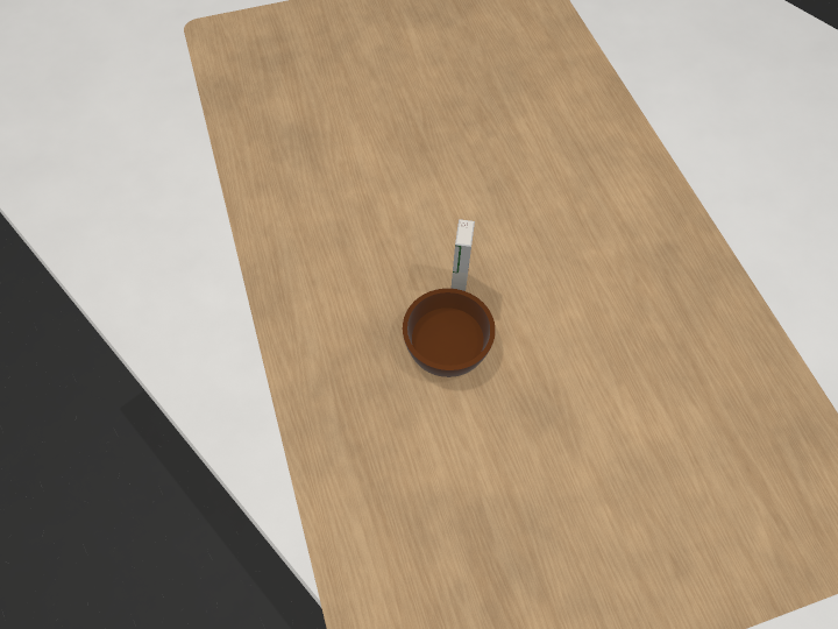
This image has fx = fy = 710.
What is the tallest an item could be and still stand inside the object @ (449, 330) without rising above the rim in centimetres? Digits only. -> 1.7
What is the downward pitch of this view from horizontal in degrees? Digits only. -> 61
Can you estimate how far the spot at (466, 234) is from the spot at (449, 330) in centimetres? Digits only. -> 7.8
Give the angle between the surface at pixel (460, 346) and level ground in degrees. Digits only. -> 0
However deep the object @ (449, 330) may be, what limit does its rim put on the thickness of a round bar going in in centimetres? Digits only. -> 6.0
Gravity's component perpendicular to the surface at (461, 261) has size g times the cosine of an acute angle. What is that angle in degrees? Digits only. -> 90
